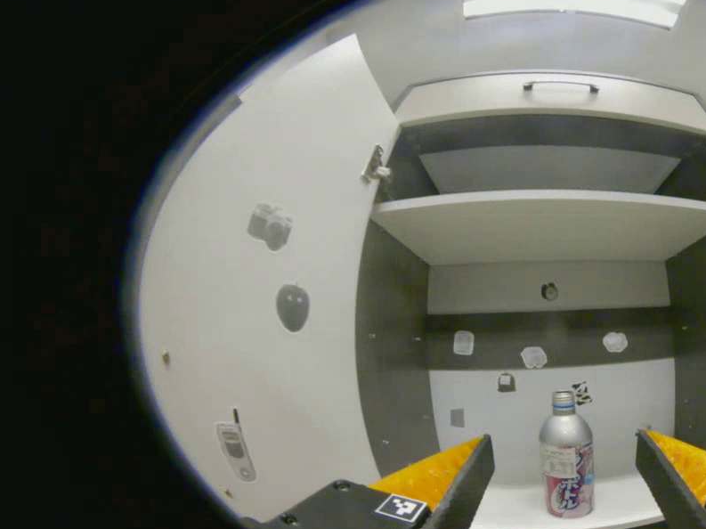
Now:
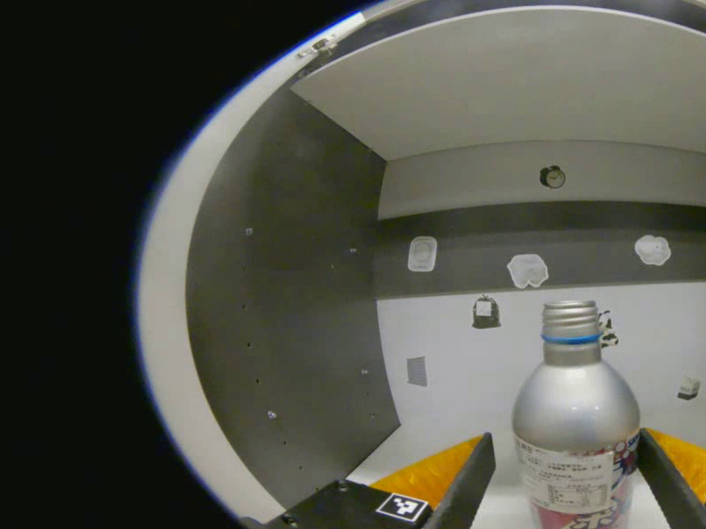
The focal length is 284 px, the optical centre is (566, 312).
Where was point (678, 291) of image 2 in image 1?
[634, 368]
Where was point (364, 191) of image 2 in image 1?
[419, 292]
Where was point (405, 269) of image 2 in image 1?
[451, 352]
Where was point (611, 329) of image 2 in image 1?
[587, 393]
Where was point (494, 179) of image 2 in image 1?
[511, 292]
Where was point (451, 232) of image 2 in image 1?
[482, 330]
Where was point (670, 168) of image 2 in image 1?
[632, 279]
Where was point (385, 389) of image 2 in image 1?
[433, 429]
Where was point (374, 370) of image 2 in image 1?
[427, 416]
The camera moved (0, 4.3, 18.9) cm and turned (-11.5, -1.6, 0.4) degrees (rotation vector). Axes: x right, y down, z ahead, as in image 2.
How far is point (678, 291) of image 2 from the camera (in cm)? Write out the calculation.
Match in image 1: (634, 368)
Lens distortion: too large to triangulate
Depth by eye ≈ 34.1 cm
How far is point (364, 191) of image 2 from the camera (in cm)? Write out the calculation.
Match in image 1: (419, 292)
Lens distortion: too large to triangulate
Depth by eye ≈ 25.0 cm
